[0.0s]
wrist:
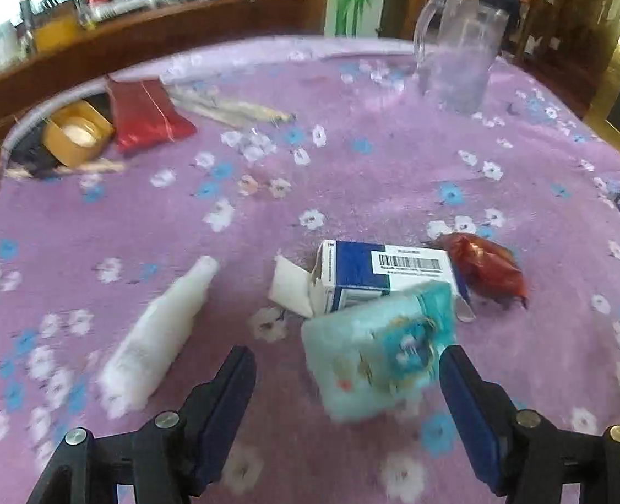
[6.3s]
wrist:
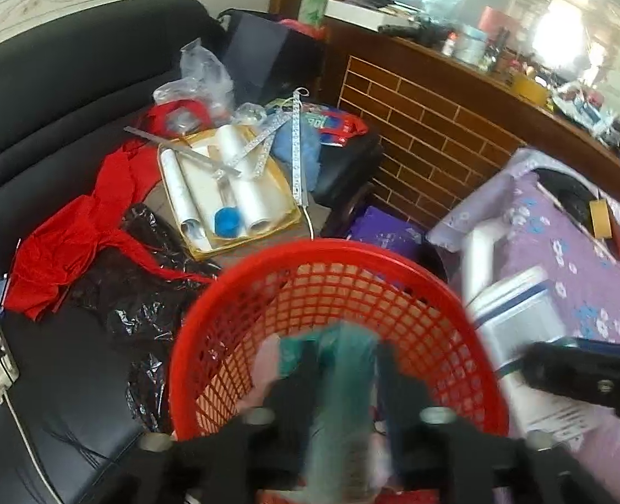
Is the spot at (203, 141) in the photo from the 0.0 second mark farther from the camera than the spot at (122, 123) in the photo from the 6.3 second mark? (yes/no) No
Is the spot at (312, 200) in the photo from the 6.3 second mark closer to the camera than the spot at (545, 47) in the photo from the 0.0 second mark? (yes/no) Yes
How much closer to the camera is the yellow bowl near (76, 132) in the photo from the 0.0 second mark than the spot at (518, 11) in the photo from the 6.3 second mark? 16.2 inches
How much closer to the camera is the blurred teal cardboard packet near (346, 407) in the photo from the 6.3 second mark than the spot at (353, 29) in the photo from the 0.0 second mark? 27.3 inches
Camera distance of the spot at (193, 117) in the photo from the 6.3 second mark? Approx. 29.4 inches
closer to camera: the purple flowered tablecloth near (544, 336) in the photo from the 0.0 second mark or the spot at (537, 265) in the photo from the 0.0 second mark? The purple flowered tablecloth near (544, 336) in the photo from the 0.0 second mark
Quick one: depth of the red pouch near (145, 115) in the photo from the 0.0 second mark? Approx. 12.3 inches
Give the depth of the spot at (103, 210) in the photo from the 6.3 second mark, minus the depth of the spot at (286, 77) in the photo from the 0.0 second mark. 10.4 inches
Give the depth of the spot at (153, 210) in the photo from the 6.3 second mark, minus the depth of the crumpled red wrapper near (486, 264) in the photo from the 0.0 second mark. 18.3 inches
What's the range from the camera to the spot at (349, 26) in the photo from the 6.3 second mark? Approx. 35.1 inches
